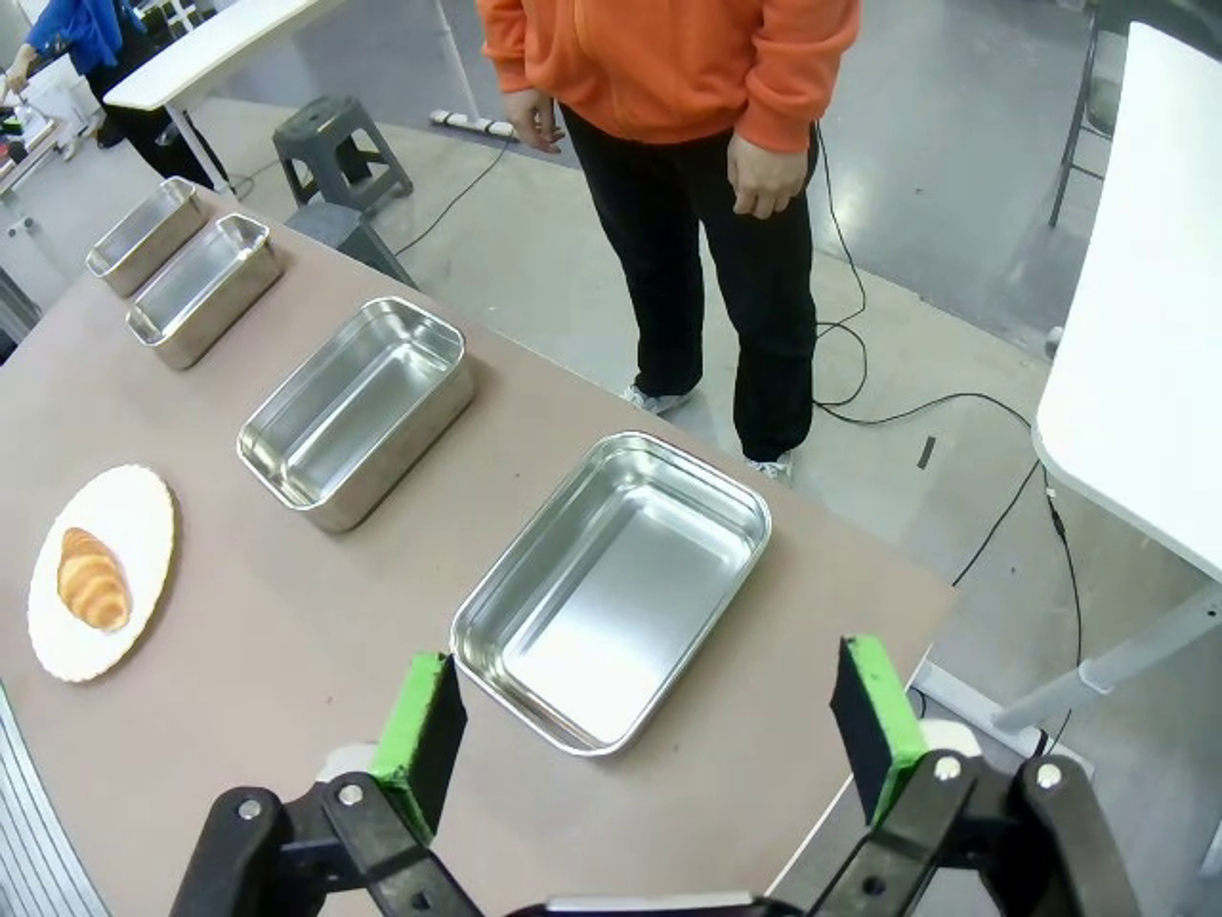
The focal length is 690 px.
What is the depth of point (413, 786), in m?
0.098
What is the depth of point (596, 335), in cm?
171.0
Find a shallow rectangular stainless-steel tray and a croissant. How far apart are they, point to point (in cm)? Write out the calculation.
Shallow rectangular stainless-steel tray: at (600, 602), depth ~ 43.8 cm
Croissant: at (90, 581), depth ~ 47.0 cm
Gap across the image ~ 44.3 cm
Depth gap = 47.0 - 43.8 = 3.2 cm
Total distance = sqrt(gap across the image**2 + depth gap**2) = sqrt(44.3**2 + 3.2**2) = 44.4 cm
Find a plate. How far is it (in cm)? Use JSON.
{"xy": [125, 507], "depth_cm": 55.1}
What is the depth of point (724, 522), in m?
0.440
